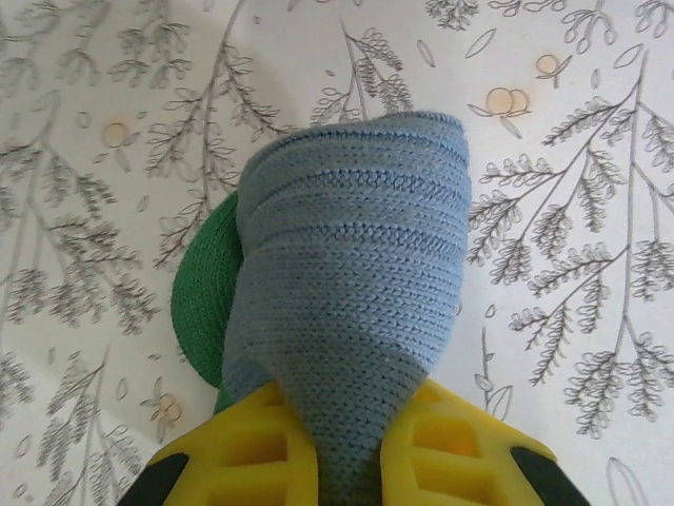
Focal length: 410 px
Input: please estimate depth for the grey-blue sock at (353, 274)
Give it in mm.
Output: Relative to the camera, the grey-blue sock at (353, 274) sits at a depth of 69 mm.
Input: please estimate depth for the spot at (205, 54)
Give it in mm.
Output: Relative to the camera, the spot at (205, 54) sits at a depth of 145 mm.
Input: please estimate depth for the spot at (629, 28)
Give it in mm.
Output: Relative to the camera, the spot at (629, 28) sits at a depth of 135 mm.
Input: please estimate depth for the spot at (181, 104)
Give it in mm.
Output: Relative to the camera, the spot at (181, 104) sits at a depth of 144 mm.
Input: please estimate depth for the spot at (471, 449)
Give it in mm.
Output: Relative to the camera, the spot at (471, 449) sits at a depth of 64 mm.
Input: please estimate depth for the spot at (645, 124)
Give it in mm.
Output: Relative to the camera, the spot at (645, 124) sits at a depth of 130 mm.
